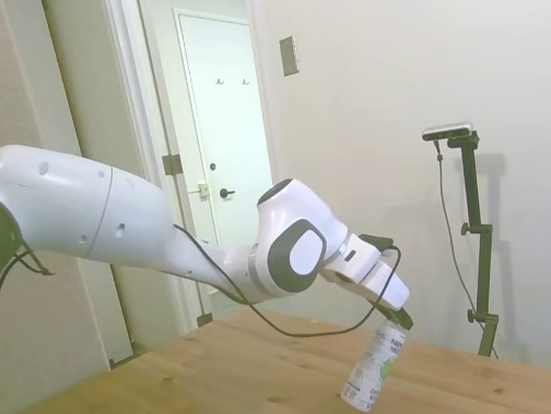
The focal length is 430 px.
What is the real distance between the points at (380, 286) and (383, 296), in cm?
1.5
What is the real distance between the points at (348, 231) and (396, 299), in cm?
13.1
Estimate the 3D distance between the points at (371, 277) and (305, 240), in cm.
11.9
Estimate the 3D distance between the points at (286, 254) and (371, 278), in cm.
14.2
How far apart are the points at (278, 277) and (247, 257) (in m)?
0.07
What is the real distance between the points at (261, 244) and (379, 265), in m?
0.18
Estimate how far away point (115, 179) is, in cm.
45.7
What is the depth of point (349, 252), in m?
0.67
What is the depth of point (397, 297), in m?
0.66
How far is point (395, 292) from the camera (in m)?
0.65
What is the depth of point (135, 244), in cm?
46.9
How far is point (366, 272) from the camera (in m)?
0.64
